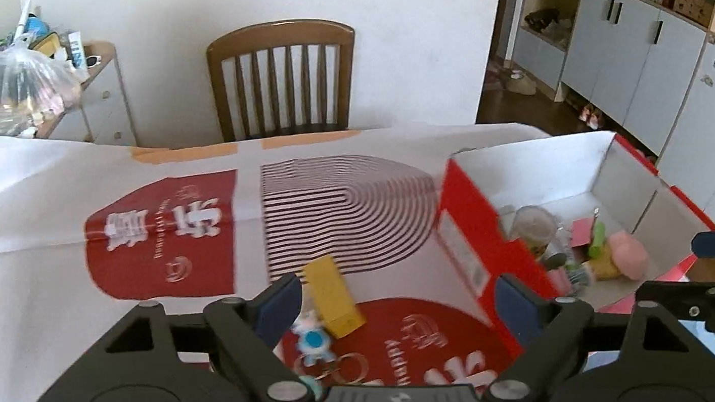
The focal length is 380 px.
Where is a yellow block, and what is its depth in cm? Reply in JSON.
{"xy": [340, 316], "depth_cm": 31.4}
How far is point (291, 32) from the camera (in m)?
1.03
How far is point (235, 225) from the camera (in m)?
0.42
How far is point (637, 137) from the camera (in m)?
1.95
